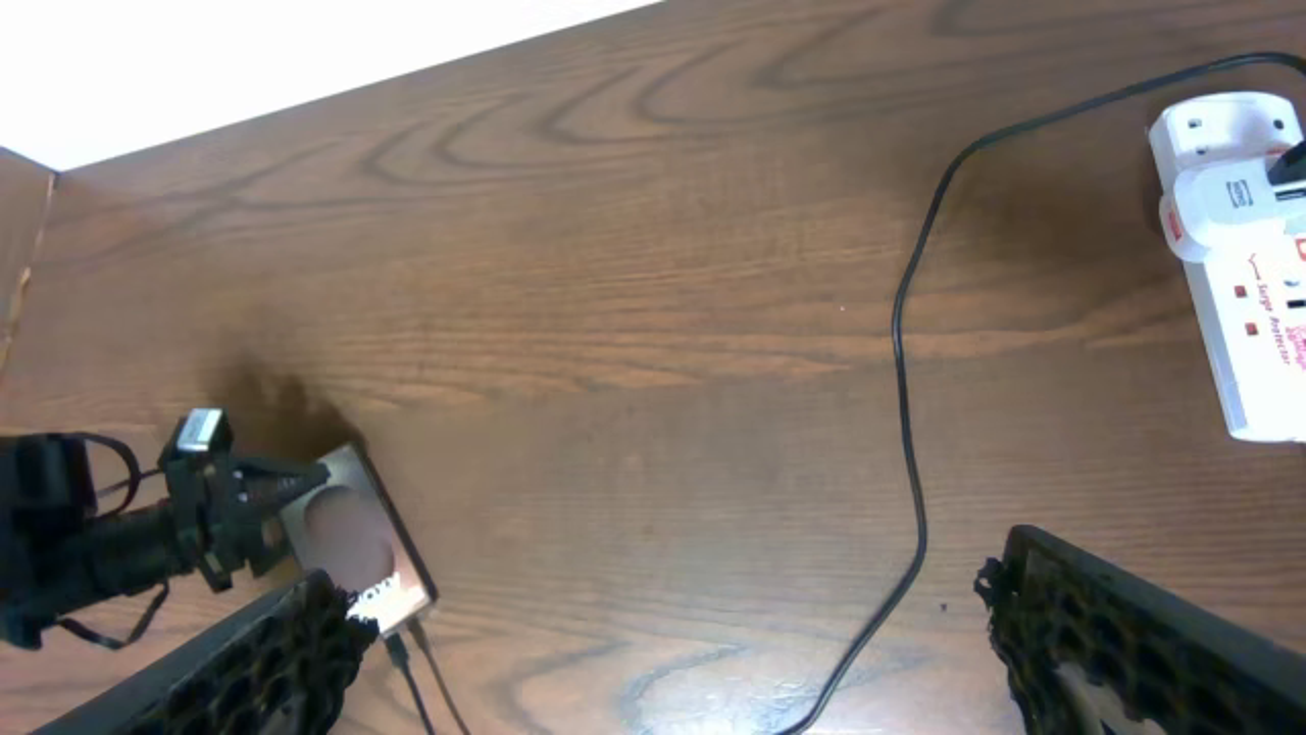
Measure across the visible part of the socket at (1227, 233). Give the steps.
True size ≈ 20.0 cm
Endpoints: (1227, 92), (1227, 429)
Size in the image = 429 − 92 = 337 px
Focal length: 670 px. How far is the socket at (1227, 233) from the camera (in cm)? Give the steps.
Depth = focal length × true size / size in the image = 670 × 20.0 / 337 = 39.8 cm
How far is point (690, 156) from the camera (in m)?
0.540
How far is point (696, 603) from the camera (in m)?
0.448
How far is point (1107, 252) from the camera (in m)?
0.420
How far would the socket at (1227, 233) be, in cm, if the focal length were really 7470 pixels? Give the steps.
Depth = focal length × true size / size in the image = 7470 × 20.0 / 337 = 443.3 cm
